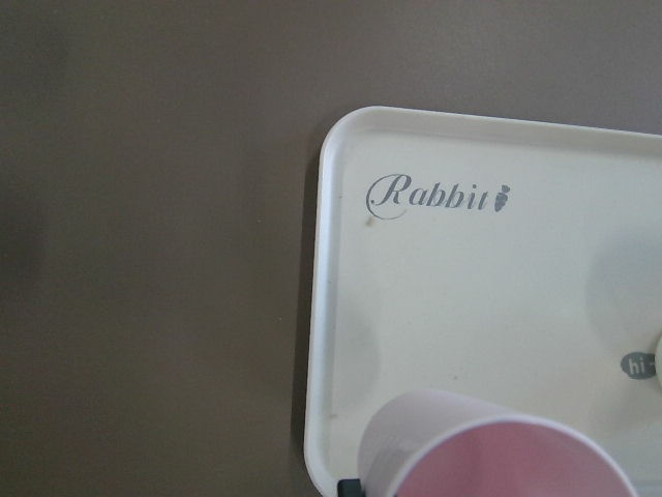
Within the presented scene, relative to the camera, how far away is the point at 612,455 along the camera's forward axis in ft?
0.924

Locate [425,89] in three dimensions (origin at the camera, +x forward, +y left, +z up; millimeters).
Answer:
(292, -57, 98)

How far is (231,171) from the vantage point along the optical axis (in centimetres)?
27.2

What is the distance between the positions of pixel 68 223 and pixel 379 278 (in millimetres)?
172

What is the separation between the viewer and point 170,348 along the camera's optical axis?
0.258 m

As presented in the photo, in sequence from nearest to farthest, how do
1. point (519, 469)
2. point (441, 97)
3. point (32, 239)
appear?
point (519, 469)
point (32, 239)
point (441, 97)

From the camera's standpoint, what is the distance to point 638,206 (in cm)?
30.1

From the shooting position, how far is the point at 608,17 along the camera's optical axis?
0.314m

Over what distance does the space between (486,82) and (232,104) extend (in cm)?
15.6

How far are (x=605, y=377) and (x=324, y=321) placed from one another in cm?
17.2

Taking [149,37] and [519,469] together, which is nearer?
[519,469]

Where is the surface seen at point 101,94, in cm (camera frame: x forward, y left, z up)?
(26.7, 12.8, 8.7)

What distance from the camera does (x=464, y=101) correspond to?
29.4 cm

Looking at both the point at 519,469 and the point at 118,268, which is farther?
the point at 118,268

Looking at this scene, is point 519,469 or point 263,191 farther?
point 263,191

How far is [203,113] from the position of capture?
27.3 cm

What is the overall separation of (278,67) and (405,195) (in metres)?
0.105

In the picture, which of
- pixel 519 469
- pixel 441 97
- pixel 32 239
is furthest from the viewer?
pixel 441 97

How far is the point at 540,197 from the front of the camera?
29.3cm

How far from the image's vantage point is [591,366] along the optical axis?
0.286 metres

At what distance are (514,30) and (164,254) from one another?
254mm

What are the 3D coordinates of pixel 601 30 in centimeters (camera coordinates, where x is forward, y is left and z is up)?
(31.2, -17.6, 14.4)

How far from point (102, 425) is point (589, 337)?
27.8 cm
